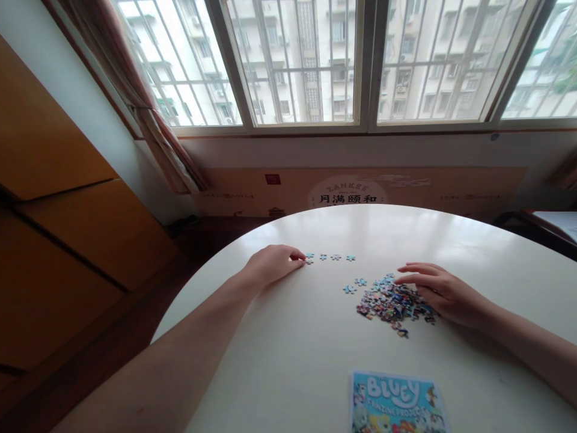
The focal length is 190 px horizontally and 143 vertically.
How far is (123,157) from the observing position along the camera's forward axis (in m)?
1.497

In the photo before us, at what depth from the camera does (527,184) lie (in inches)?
37.67

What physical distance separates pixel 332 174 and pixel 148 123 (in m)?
1.091

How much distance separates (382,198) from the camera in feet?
4.388

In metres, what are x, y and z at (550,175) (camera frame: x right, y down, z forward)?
(1.616, -0.344, 0.862)

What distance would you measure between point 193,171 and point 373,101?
1.280 metres

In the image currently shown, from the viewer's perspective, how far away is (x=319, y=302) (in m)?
0.324

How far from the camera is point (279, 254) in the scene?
361mm

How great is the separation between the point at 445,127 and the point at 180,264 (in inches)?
84.92

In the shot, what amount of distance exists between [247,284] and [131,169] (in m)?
1.633

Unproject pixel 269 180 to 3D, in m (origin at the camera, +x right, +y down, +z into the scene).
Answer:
(-0.124, -0.350, 1.481)

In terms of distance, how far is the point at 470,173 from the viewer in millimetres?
1071

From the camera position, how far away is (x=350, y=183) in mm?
1308

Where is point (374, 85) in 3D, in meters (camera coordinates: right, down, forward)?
(0.466, -0.953, 0.979)

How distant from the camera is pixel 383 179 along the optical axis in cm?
122.1

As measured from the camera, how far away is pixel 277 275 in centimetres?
34.2

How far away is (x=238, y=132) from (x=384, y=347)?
152.3 cm

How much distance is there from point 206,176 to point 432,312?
167.0 cm
